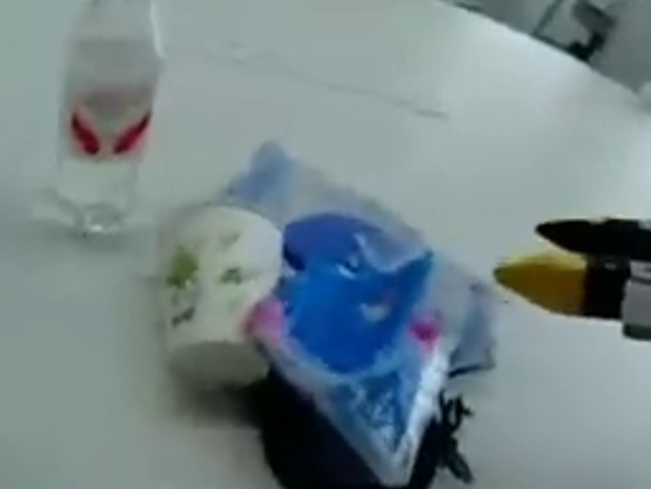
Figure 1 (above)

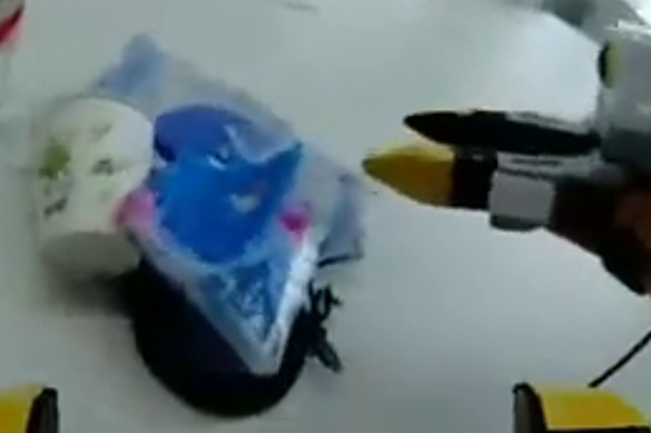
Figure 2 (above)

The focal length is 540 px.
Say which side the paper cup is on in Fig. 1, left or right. left
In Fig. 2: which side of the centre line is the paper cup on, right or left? left
